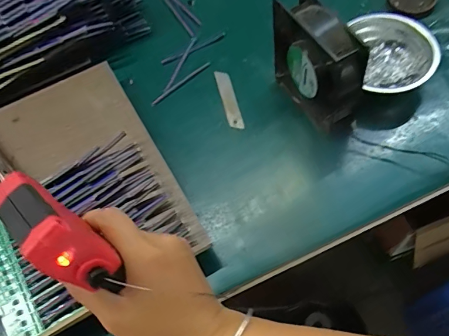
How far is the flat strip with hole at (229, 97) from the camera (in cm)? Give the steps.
Opposite edges: (220, 71), (238, 129)
Physical size ≈ 8.0 cm
Size in pixels = √((238 − 220)² + (129 − 71)²) = 61 px
Focal length ≈ 390 px
Distance from the camera = focal length × physical size ÷ size in pixels = 390 × 8.0 ÷ 61 = 51.1 cm
